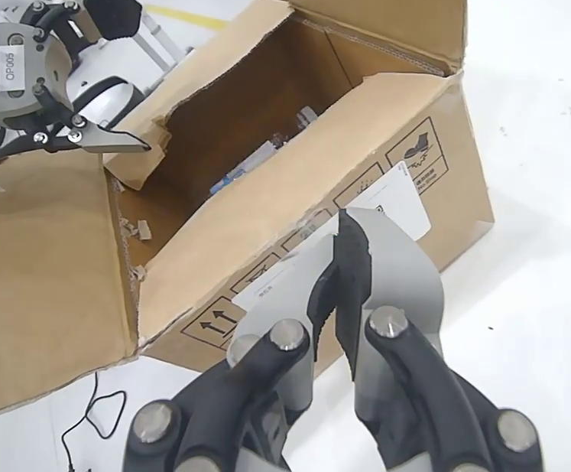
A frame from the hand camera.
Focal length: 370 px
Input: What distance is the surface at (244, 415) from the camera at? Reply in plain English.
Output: About 72 mm.
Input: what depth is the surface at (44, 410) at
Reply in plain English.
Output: Maybe 1511 mm.
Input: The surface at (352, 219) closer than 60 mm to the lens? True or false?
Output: False.
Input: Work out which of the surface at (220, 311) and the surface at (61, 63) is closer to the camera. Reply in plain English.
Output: That would be the surface at (220, 311).
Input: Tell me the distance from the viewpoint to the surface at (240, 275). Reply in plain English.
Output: Depth: 214 mm.
